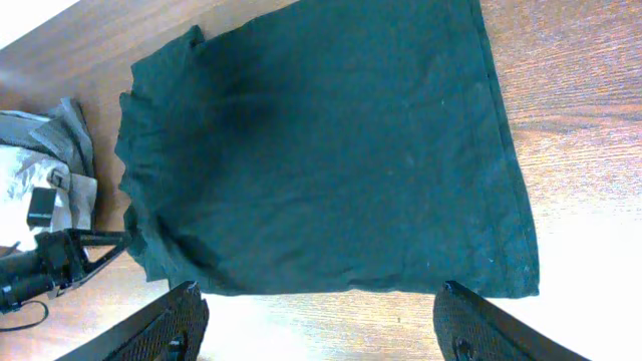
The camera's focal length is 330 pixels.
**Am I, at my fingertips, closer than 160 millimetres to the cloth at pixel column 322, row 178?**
nope

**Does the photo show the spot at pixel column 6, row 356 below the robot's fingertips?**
yep

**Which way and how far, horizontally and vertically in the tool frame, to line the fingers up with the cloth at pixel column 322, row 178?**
3 millimetres right, 91 millimetres down

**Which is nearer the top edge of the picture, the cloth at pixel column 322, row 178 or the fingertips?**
the cloth at pixel column 322, row 178

